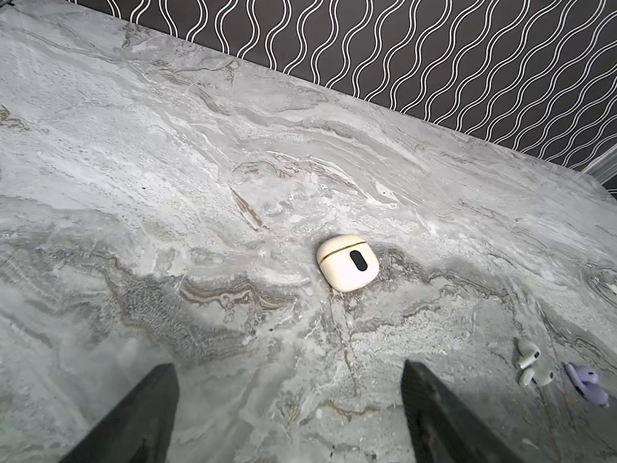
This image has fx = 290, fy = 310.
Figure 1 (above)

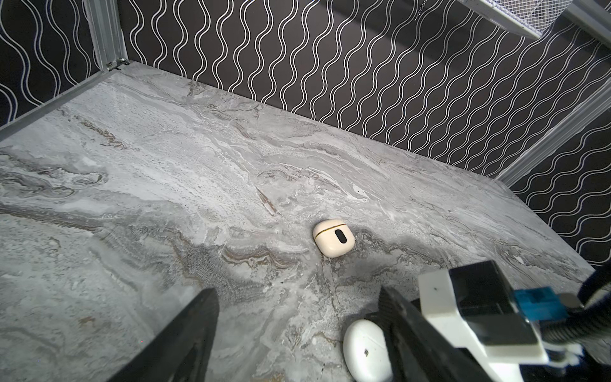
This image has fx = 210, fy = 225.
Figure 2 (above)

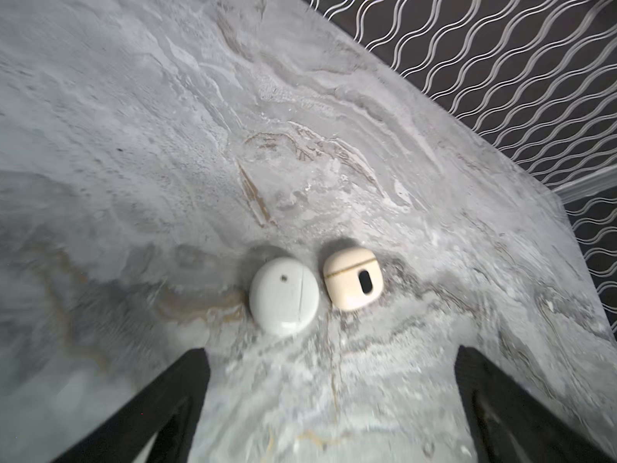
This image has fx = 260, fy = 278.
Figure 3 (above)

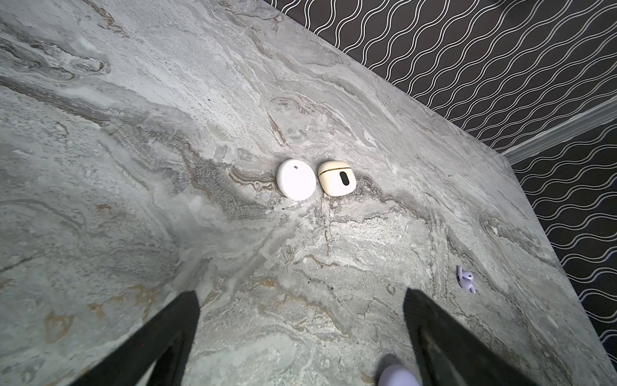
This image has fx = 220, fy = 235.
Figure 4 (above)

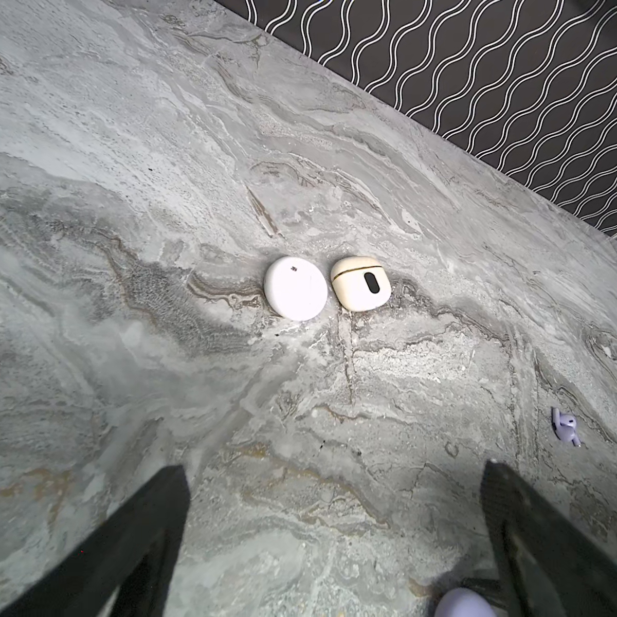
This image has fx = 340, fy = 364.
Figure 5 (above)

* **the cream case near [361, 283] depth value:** 11.2 in
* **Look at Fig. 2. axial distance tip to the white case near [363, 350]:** 1.9 in
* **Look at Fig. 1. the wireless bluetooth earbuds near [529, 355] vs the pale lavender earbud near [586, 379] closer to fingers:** the wireless bluetooth earbuds
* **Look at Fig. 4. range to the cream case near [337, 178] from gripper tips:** 7.7 in
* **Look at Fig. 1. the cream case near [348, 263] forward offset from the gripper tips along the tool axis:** 5.5 in
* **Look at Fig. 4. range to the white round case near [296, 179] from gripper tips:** 6.4 in
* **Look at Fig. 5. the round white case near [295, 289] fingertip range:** 6.7 in
